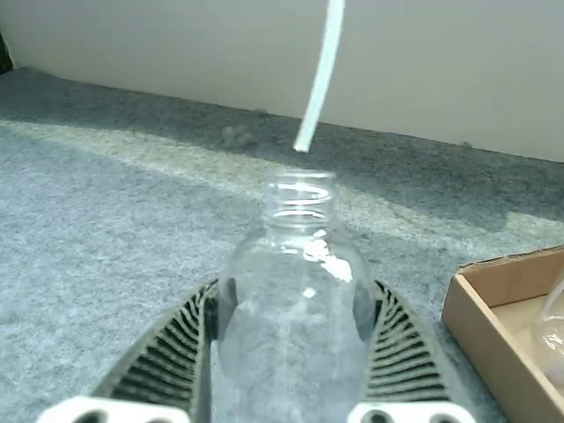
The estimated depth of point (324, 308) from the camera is 12 centimeters.
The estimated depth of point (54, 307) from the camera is 27 centimeters.
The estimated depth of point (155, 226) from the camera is 33 centimeters.
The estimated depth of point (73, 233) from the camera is 33 centimeters.
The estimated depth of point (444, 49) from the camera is 39 centimeters.
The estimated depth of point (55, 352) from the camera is 24 centimeters.
